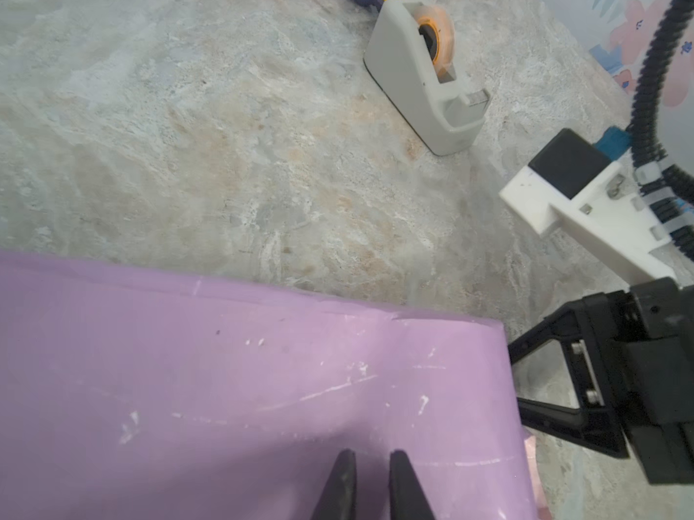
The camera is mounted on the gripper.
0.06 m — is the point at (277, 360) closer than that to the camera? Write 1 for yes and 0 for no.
0
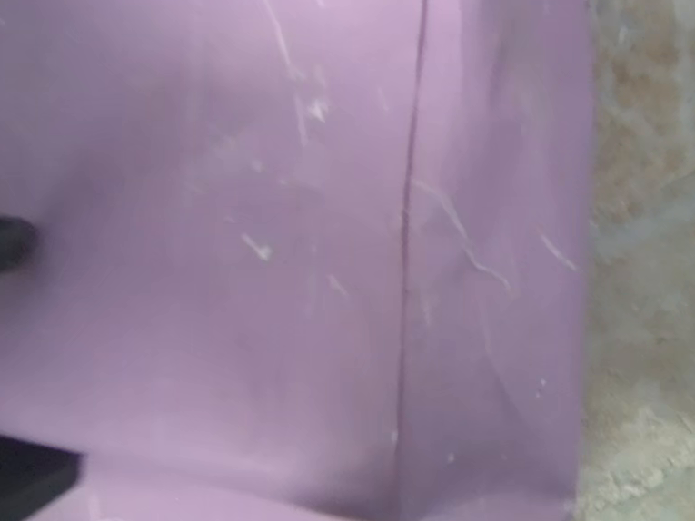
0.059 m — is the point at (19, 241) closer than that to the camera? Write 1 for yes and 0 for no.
0
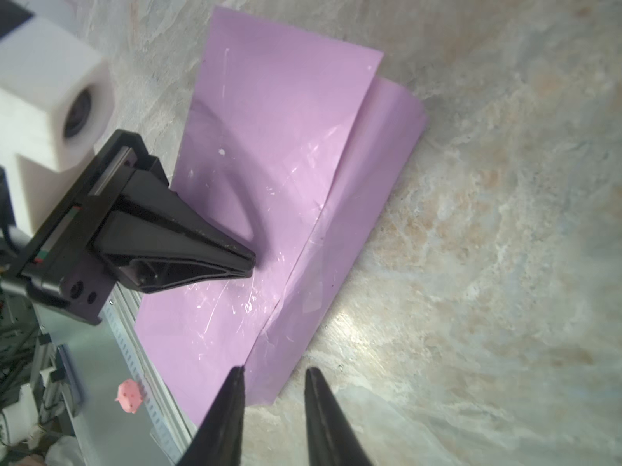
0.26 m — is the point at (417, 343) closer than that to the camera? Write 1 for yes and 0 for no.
1
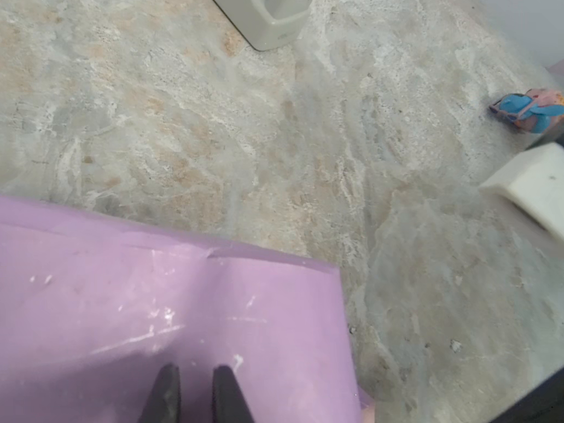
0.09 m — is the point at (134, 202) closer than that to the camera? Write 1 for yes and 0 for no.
0
